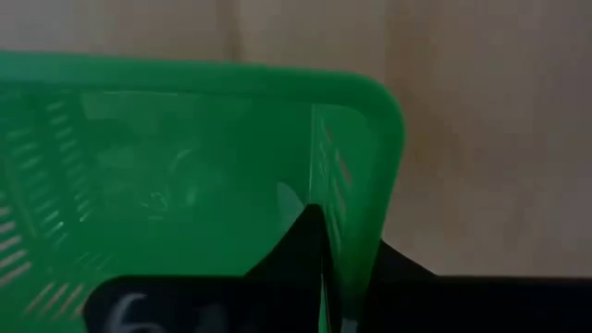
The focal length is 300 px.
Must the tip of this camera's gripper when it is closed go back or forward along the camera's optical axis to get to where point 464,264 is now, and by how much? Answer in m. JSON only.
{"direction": "forward", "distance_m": 0.020}

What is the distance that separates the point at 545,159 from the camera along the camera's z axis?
10.9 cm

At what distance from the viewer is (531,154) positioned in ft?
0.358

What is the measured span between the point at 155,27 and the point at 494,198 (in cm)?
13.9

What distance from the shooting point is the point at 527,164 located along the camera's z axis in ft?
0.362

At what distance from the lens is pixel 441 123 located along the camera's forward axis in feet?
0.349

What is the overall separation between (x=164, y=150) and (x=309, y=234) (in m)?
0.095

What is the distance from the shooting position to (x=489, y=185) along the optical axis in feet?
0.375

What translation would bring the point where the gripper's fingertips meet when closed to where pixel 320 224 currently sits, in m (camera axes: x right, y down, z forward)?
(-0.004, -0.003, -0.022)

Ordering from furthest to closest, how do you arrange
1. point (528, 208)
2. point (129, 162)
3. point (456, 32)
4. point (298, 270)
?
point (129, 162) → point (528, 208) → point (456, 32) → point (298, 270)

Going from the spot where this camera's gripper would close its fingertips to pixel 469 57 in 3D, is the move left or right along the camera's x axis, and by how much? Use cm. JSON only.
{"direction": "right", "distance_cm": 4.7}

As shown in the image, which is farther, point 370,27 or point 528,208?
point 528,208

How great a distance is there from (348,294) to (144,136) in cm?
11.7

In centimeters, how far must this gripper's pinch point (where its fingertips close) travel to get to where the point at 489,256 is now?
7.6

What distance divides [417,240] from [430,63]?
0.234 ft

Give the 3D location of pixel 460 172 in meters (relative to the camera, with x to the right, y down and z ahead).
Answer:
(0.061, 0.001, 0.113)

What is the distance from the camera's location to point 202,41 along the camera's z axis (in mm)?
101

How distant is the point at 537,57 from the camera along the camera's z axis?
9.8cm

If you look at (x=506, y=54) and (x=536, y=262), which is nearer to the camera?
(x=506, y=54)

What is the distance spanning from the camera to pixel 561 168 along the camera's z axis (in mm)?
110

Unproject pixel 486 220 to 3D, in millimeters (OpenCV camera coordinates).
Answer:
(76, 21, 120)

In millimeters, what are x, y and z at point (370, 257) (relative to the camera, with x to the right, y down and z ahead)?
(16, 20, 67)

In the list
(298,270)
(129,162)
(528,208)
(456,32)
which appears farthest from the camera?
(129,162)

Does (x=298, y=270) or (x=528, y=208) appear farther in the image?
(x=528, y=208)

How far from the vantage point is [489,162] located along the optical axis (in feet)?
0.365
